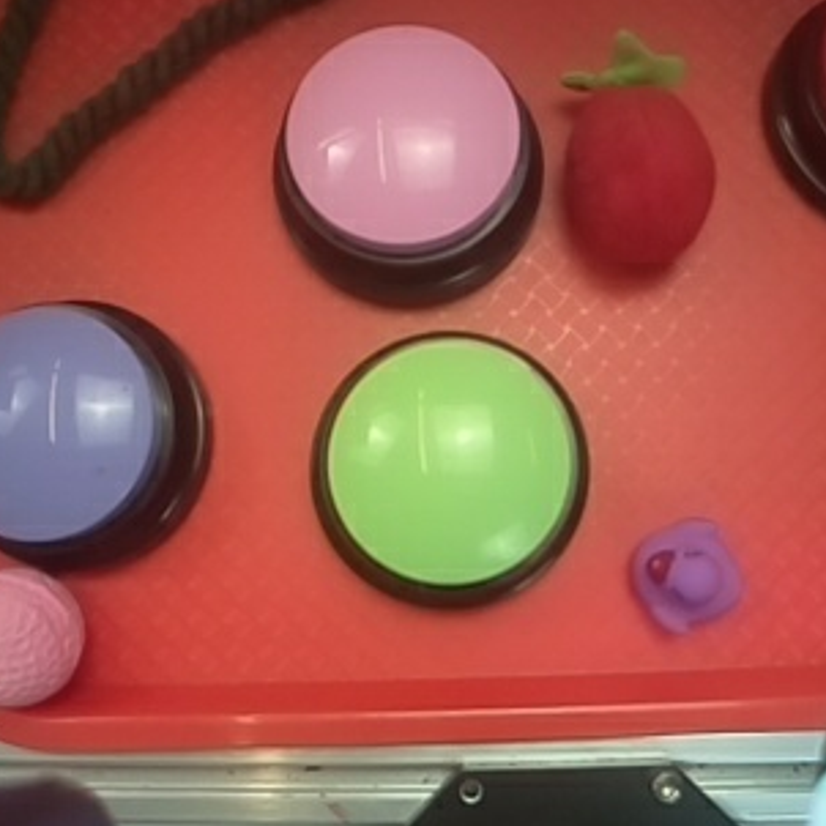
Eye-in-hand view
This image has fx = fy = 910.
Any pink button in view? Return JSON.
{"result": true}
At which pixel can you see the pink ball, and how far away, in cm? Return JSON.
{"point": [15, 635], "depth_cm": 25.1}
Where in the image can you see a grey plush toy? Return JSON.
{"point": null}
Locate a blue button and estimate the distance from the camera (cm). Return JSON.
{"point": [64, 422], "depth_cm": 25.3}
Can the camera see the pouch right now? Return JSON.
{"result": false}
